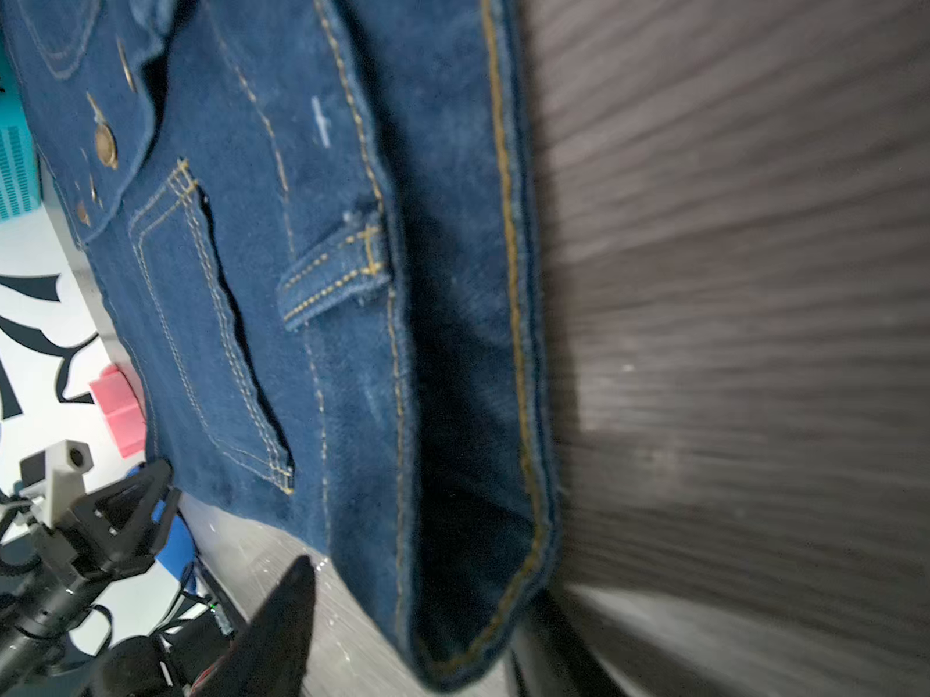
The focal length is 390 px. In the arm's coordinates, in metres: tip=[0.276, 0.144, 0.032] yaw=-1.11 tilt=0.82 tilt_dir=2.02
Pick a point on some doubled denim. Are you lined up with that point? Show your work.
Doubled denim: pixel (303, 223)
Where the gripper would land if lowered straight down: (404, 575)
Gap right in the image ~ -0.030 m
Gap up in the image ~ 0.073 m
Image right, in the arm's axes = (cos(yaw), sin(yaw)) = (cos(-1.11), sin(-1.11)) = (0.445, -0.896)
Image up, in the arm's axes = (-sin(yaw), cos(yaw)) = (0.896, 0.445)
Move = gap right * image right + gap up * image up = -0.030 * (0.445, -0.896) + 0.073 * (0.896, 0.445) = (0.052, 0.059) m
New position = tip + move = (0.276, 0.144) + (0.052, 0.059) = (0.328, 0.203) m
Distance to move = sqrt(0.052**2 + 0.059**2) = 0.079 m
Lined up (within 0.02 m)? 0.079 >= 0.02, so no
